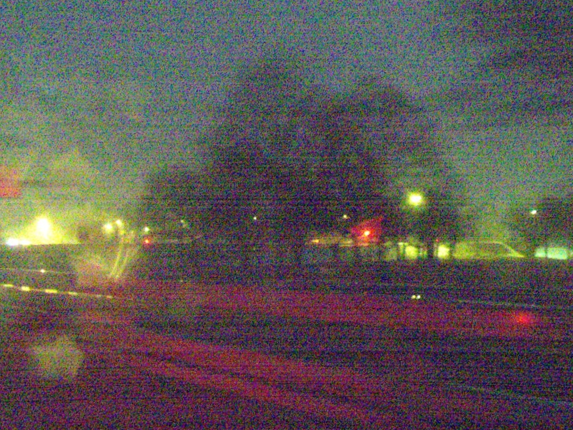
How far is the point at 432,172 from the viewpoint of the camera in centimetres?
3874

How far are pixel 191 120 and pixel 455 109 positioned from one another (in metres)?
31.8

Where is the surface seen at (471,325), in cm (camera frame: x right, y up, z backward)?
(390, -226, -1231)

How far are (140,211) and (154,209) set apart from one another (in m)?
2.33

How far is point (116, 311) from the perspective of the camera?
46.3ft

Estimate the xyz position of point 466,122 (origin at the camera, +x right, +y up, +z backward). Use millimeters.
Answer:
(2645, 1320, -8650)

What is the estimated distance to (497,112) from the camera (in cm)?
827

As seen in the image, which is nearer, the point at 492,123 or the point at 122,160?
the point at 492,123

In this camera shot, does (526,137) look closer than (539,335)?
Yes

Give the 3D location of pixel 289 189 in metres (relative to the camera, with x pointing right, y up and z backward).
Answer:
(0.22, 1.42, -33.87)

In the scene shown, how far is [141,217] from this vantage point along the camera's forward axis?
56.2m

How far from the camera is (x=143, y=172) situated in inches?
2644

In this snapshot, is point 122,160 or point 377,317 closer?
point 377,317

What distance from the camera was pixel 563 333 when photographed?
1071 cm

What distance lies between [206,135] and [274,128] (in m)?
6.32

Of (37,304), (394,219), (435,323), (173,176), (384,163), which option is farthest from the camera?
(173,176)

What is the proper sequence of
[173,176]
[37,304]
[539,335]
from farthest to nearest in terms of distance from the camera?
[173,176] → [37,304] → [539,335]

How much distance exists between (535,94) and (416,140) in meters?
25.7

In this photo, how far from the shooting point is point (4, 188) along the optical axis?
46.7m

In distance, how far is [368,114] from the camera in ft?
113

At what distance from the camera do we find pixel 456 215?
3592 cm

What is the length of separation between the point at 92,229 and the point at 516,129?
148ft

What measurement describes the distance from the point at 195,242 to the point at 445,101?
47.8 m
